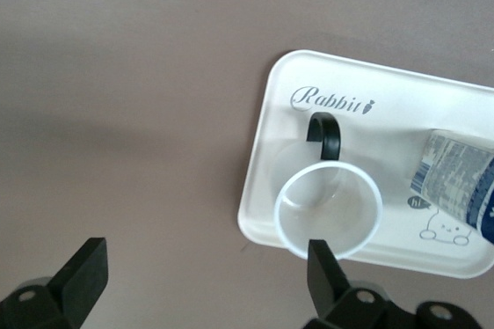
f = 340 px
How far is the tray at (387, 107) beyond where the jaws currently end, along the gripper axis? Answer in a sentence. The remaining forward travel before the fingers are even with the tray is 20.5 cm.
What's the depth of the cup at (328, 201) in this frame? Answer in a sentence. The cup at (328, 201) has a depth from the camera of 38.5 cm.
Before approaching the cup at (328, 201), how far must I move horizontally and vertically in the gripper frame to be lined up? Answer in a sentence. Aligning the claw with the cup at (328, 201) in the end effector's frame takes 12.2 cm to the right and 4.0 cm down.
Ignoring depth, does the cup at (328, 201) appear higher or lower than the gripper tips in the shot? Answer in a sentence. In the shot, the cup at (328, 201) appears higher than the gripper tips.
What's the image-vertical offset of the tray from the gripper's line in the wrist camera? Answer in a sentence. Measured in the wrist cam image, the tray's vertical distance from the end effector's aim line is 6.7 cm up.
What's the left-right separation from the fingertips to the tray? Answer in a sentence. Measured left/right from the fingertips, the tray sits 17.9 cm to the right.
